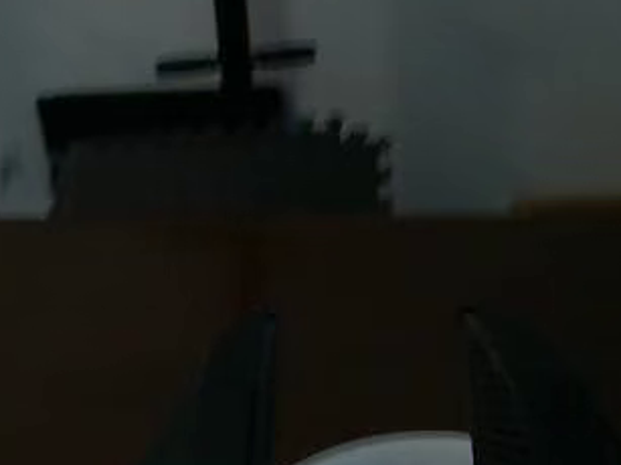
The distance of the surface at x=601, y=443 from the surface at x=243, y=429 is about 3.4 centimetres.
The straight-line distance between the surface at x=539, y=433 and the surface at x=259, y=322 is 3.5 centimetres.
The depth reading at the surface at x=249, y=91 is 125.3 centimetres.
